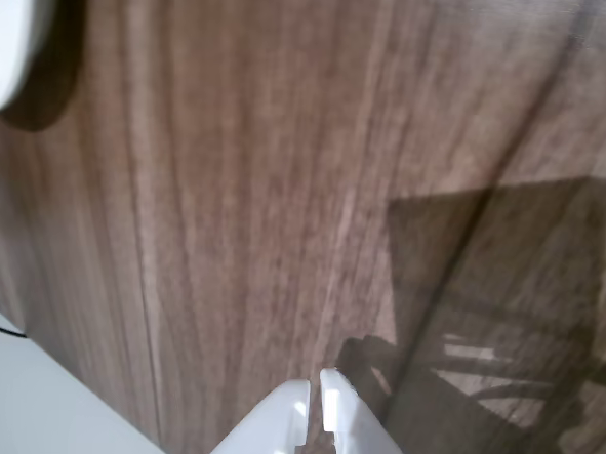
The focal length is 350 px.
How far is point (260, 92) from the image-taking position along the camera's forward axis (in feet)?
0.39

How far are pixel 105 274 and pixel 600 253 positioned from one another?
230 mm

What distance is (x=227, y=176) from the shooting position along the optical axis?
138mm

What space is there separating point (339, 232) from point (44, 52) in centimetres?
17.4

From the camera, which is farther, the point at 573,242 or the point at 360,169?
the point at 360,169

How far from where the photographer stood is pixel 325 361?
5.53 inches

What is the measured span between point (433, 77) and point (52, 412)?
14.68 inches

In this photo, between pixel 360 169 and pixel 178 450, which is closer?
pixel 360 169

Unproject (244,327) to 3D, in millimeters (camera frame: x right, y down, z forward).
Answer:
(-27, 46, 160)

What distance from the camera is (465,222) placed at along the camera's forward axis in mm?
100

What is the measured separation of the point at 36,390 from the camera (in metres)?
0.30

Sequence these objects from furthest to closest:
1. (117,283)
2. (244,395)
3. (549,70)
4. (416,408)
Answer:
(117,283)
(244,395)
(416,408)
(549,70)

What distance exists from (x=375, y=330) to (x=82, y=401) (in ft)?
0.99

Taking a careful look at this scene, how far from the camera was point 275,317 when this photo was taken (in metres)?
0.15

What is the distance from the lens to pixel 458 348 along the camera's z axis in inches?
4.36

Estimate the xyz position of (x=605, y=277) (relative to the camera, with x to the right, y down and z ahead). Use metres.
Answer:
(0.071, 0.012, 0.088)

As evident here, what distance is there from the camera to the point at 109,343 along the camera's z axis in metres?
0.24

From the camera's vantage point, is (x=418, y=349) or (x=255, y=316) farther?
(x=255, y=316)

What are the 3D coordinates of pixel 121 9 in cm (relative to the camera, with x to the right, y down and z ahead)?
(-7.0, -8.4, 14.0)

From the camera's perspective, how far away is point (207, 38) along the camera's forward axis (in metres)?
0.12

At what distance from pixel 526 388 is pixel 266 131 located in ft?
0.37

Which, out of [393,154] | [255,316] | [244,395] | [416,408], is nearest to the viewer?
[393,154]
